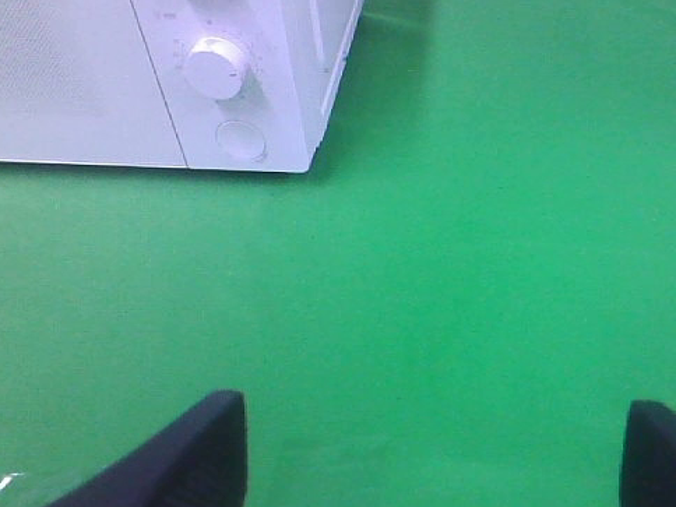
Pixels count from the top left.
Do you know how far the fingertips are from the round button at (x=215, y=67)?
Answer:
Looks like 38.0 centimetres.
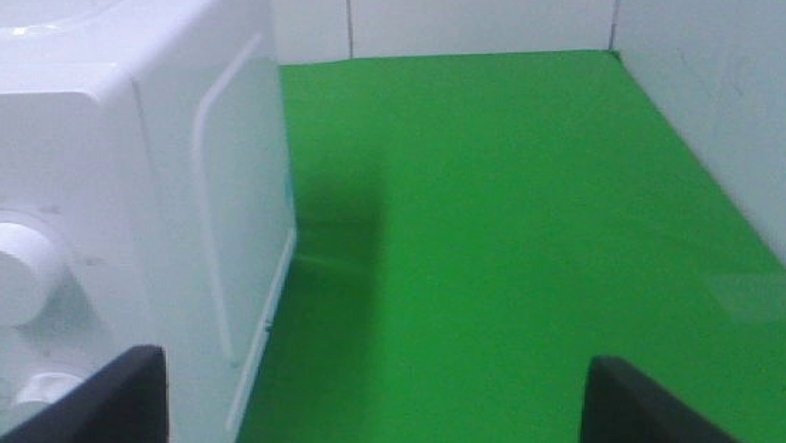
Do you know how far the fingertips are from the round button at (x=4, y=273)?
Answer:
Looks like 19.6 centimetres.
